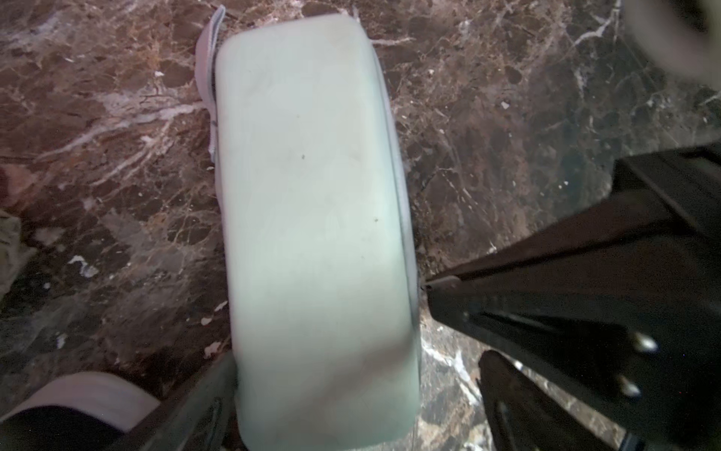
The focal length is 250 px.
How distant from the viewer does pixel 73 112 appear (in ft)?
0.424

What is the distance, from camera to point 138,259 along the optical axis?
0.416 ft

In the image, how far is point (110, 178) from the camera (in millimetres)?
129

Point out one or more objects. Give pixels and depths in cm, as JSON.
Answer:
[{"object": "pale mint green sleeve", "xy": [316, 218], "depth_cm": 9.9}]

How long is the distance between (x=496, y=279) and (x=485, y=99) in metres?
0.167

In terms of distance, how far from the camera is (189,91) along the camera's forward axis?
0.477ft

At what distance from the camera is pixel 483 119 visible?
199mm

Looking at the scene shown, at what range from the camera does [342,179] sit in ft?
0.330

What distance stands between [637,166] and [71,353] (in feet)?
0.801

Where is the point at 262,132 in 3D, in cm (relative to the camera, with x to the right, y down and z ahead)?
(-3.8, -3.3, 10.3)

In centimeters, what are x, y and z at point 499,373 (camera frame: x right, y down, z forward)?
(4.8, 4.7, 8.3)

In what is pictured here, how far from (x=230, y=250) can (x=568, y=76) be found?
1.025 ft

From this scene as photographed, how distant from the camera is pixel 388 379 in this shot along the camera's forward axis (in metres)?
0.093

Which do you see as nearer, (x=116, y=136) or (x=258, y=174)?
(x=258, y=174)

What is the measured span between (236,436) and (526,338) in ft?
0.464

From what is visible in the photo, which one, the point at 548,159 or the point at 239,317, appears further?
the point at 548,159

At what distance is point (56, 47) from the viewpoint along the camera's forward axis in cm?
13.2

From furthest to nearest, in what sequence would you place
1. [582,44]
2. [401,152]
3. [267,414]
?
[582,44]
[401,152]
[267,414]
